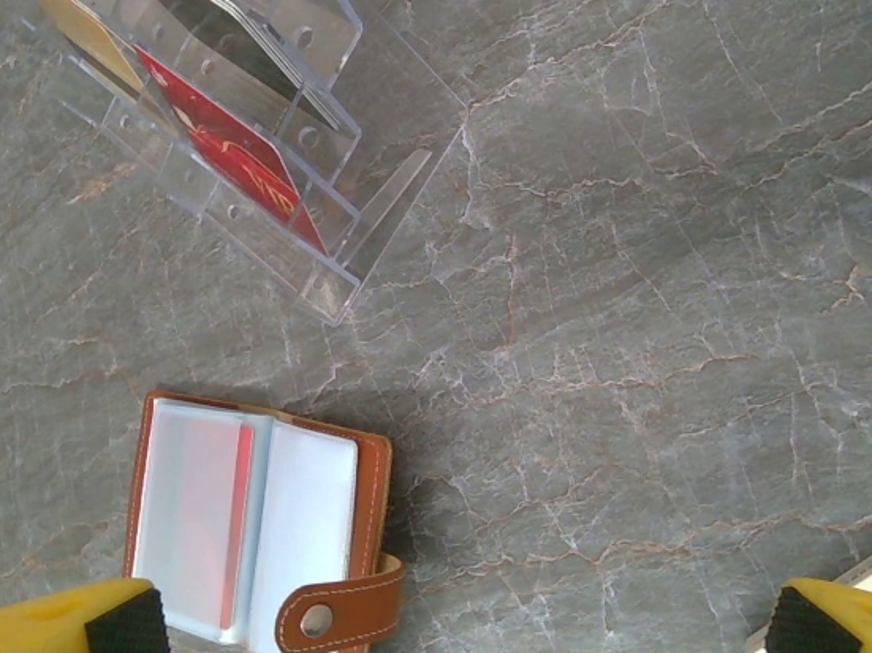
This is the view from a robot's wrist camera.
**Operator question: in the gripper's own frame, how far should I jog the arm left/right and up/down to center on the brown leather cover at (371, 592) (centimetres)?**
3.0 cm left, 7.6 cm down.

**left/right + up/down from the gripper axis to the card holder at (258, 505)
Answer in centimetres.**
8.5 cm left, 8.8 cm down.

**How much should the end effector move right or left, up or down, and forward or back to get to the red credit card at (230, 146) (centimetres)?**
8.0 cm left, 5.1 cm up, 15.4 cm forward.

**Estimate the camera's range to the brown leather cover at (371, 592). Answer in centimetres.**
19.7 cm.

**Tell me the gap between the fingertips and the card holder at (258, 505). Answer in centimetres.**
18.4 cm.

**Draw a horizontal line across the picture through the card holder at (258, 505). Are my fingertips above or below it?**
Below.

